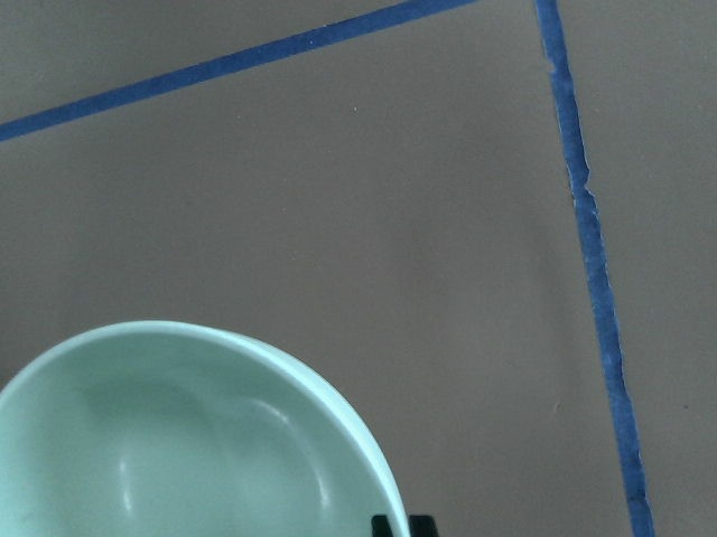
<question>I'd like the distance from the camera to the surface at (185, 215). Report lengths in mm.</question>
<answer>290 mm</answer>
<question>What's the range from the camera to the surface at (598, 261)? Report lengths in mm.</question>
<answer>246 mm</answer>
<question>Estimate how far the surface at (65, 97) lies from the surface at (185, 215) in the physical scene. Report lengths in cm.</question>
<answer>10.3 cm</answer>
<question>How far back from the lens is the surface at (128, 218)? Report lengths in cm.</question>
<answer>29.7 cm</answer>
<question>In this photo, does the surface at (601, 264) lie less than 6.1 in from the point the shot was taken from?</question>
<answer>Nope</answer>
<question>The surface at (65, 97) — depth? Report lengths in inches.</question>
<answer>11.9 in</answer>
